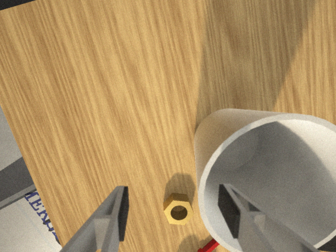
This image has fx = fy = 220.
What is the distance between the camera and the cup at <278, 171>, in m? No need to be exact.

0.18 meters

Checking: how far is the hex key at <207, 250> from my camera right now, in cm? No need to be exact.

23 centimeters

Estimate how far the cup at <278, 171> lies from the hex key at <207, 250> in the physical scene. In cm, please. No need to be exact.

12 centimeters

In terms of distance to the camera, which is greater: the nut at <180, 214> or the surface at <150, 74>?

the nut at <180, 214>

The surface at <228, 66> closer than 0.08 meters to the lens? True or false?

false

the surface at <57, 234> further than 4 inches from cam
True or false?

true

